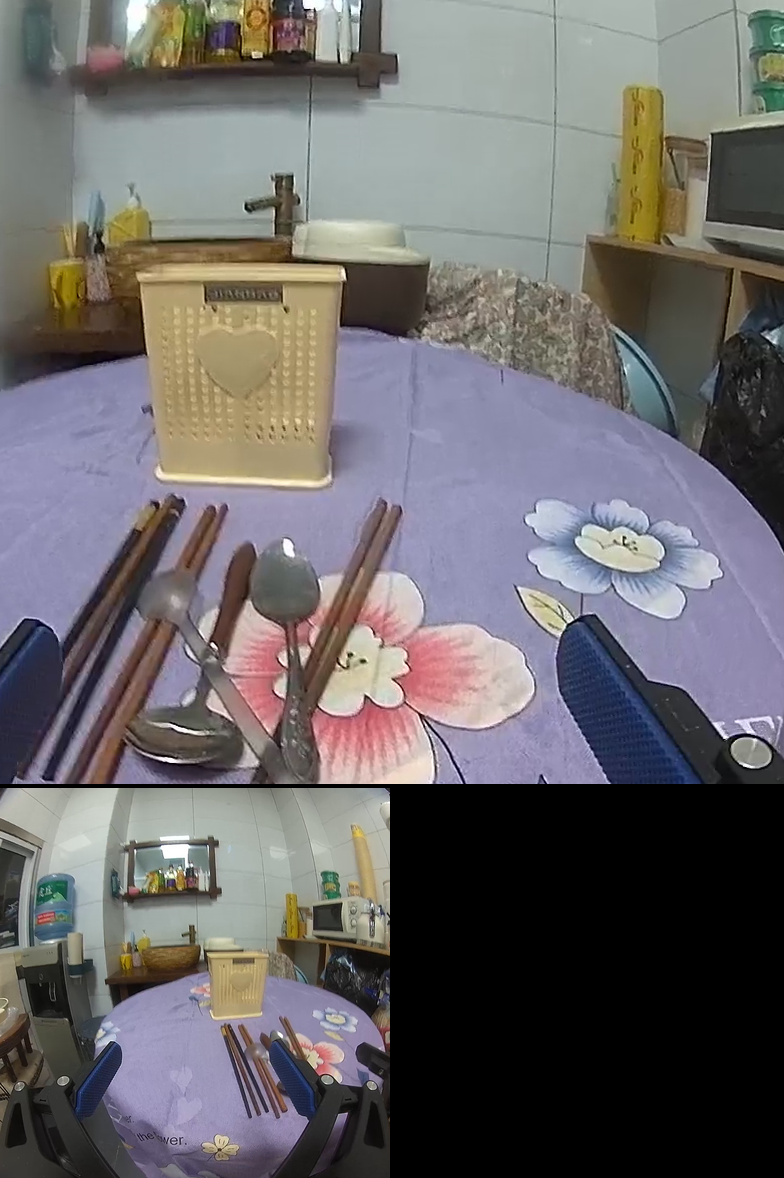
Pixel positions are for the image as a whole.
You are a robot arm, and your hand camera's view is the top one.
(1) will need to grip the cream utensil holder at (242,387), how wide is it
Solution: 12.9 cm
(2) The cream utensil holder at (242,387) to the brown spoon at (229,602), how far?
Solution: 16.6 cm
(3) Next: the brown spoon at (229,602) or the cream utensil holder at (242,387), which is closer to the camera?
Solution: The brown spoon
